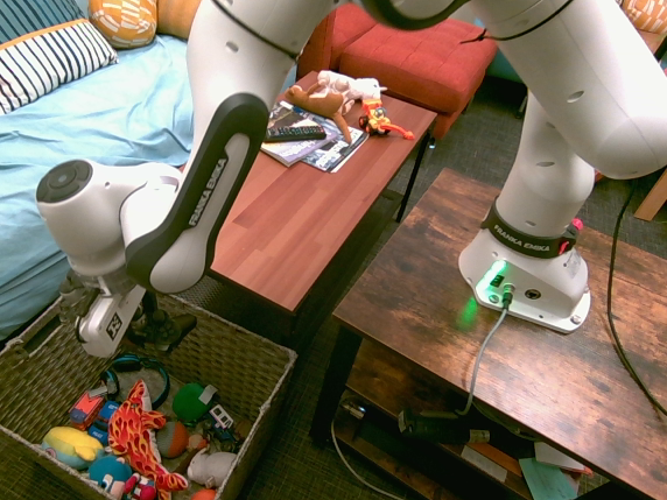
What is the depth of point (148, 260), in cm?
50.1
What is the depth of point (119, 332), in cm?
66.3
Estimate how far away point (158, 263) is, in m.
0.50
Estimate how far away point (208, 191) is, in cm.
47.7
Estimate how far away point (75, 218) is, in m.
0.52
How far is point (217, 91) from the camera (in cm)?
44.5
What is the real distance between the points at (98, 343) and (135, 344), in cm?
13.1
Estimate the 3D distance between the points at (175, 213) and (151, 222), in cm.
4.8
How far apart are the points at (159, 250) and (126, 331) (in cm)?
25.8
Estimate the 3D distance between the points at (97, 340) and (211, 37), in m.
0.41
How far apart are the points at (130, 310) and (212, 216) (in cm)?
27.2
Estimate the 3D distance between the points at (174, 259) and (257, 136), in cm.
16.2
